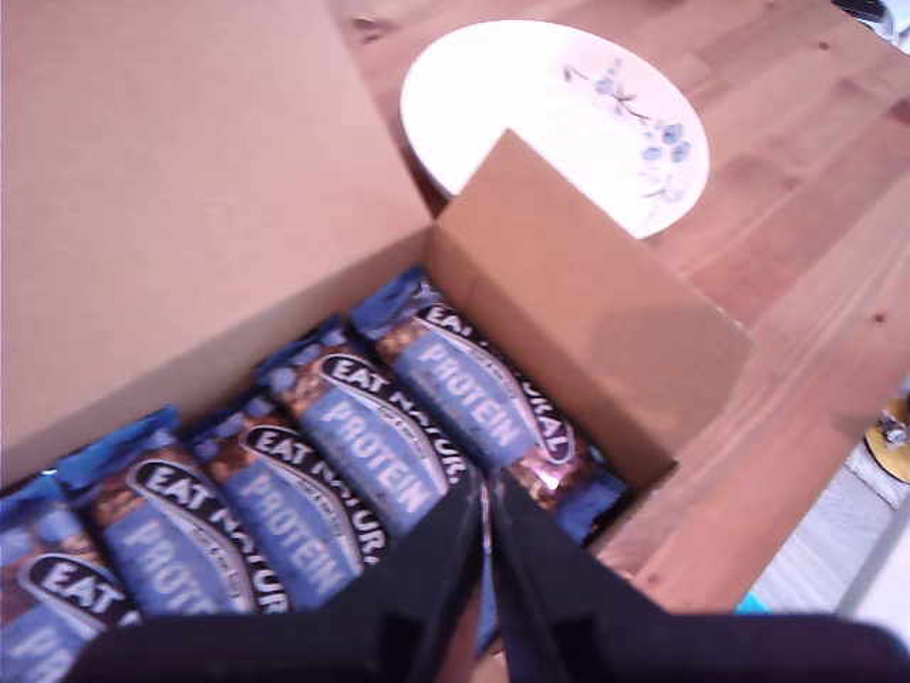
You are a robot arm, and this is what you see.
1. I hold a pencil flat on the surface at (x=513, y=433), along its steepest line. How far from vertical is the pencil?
82°
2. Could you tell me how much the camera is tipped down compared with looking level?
58°
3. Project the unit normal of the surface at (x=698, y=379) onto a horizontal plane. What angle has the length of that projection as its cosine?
41°
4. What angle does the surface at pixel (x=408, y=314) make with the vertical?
68°
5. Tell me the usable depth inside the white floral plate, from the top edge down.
30 mm
